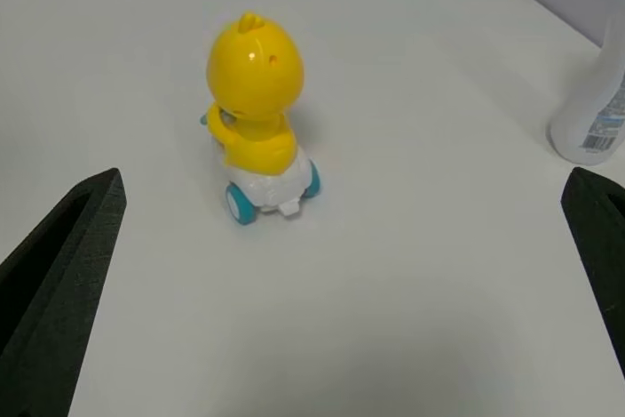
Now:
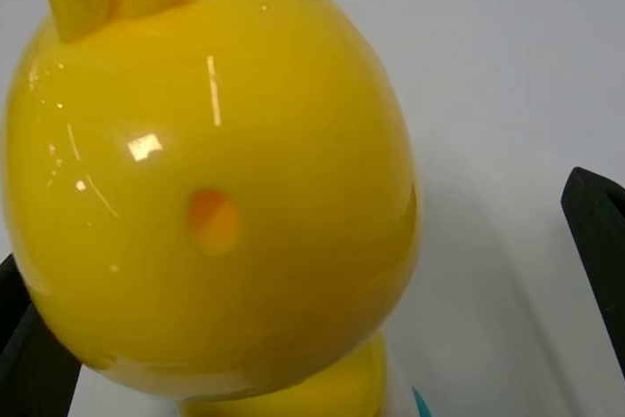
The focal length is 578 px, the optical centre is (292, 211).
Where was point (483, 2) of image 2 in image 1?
[309, 28]
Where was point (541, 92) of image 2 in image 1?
[339, 65]
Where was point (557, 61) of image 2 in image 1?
[345, 53]
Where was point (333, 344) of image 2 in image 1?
[292, 92]
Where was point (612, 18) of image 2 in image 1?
[367, 32]
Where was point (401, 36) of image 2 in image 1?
hidden
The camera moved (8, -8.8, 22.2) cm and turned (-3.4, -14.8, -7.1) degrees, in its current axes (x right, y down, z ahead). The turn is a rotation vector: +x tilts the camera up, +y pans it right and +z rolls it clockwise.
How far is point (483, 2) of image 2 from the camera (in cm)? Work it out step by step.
Match in image 1: (309, 28)
Lens distortion: small
With the camera's turn undone = (309, 28) rotated by (3.4, 14.8, 7.1) degrees = (492, -7)
Parallax in x = 492 - 483 = 9 px, too small to triangulate
Depth ~ 24.2 cm
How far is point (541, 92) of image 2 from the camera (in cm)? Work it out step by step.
Match in image 1: (339, 65)
Lens distortion: small
With the camera's turn undone = (339, 65) rotated by (3.4, 14.8, 7.1) degrees = (520, 35)
Parallax in y = 35 - 92 = -57 px
Pixels from centre = 35 - 211 = -176 px
Depth = (focal length * move down - pixels from centre * move ahead) / parallax = (578 * (-8.8) - (-176) * 22.2) / (-57) = (-5086.4 - (-3907.2)) / (-57) = -1179.2 / (-57) = 20.7 cm
